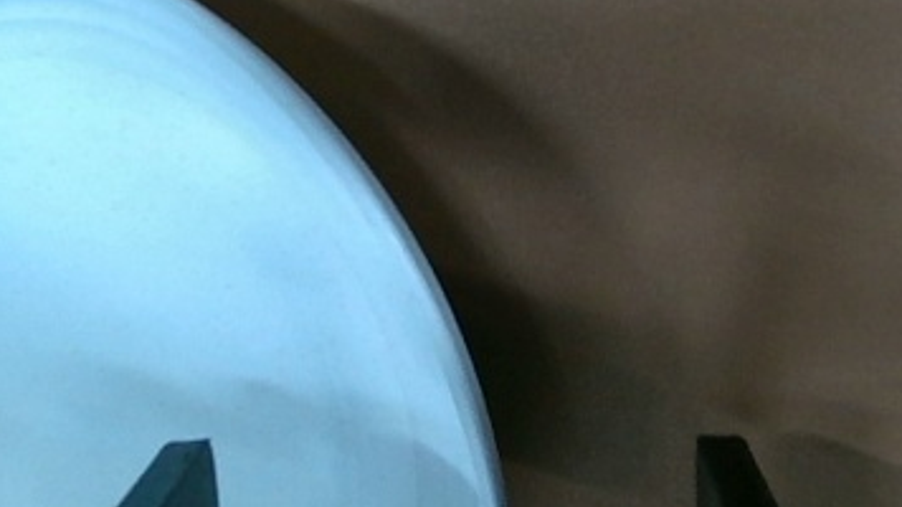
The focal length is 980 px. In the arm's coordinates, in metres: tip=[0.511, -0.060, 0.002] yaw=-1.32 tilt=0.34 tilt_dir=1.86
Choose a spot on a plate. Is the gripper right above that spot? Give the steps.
Plate: at (34, 229)
Where the gripper would land: (456, 470)
Offset right in the picture ≈ -0.094 m
Offset up in the picture ≈ 0.032 m
Picture right, in the arm's axes = (cos(yaw), sin(yaw)) = (cos(-1.32), sin(-1.32)) = (0.248, -0.969)
Picture up, in the arm's axes = (-sin(yaw), cos(yaw)) = (0.969, 0.248)
Move = offset right × picture right + offset up × picture up = -0.094 × (0.248, -0.969) + 0.032 × (0.969, 0.248) = (0.008, 0.099) m
Goal = tip + move = (0.511, -0.060) + (0.008, 0.099) = (0.519, 0.039) m
Length of the move = √(0.008² + 0.099²) = 0.099 m
Lined up (within 0.02 m)? 0.099 ≥ 0.02, so no
